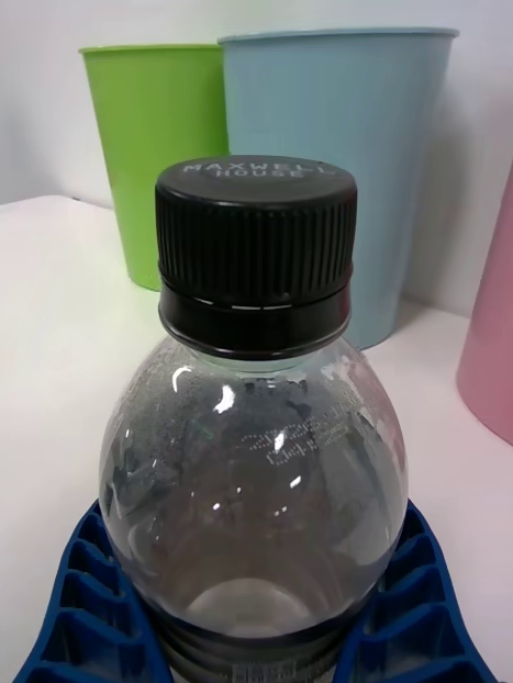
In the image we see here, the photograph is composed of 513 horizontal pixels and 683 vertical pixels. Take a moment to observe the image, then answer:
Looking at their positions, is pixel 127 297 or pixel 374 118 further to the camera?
pixel 127 297

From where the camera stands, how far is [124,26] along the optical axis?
21.75 inches

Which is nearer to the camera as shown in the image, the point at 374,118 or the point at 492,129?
the point at 374,118

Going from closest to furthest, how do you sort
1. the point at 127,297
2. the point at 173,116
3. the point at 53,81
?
the point at 173,116
the point at 127,297
the point at 53,81

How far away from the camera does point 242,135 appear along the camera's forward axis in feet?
1.001

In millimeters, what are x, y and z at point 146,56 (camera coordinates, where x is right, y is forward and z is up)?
(-89, 349, 232)

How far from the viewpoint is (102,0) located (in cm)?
55.7

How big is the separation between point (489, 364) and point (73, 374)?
0.305 meters

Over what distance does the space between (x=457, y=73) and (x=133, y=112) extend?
0.269 meters

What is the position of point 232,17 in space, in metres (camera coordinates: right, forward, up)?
(-0.025, 0.447, 0.337)

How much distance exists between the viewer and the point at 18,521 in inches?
9.04

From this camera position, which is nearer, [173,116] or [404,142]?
[404,142]

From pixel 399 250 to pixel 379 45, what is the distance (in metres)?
0.145

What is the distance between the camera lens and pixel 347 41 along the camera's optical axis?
0.245m

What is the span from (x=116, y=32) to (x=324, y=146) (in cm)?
46.1

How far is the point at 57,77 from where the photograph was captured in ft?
2.276

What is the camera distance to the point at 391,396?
1.041ft

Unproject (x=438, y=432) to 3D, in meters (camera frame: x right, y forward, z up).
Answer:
(0.121, 0.286, -0.060)

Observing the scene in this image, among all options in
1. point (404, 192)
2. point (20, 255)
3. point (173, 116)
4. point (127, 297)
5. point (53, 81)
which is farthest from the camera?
point (53, 81)

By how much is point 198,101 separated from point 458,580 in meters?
0.389

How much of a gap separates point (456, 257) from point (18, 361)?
40.3 centimetres

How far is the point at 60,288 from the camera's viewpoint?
1.595 feet

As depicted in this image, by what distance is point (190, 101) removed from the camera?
369 mm
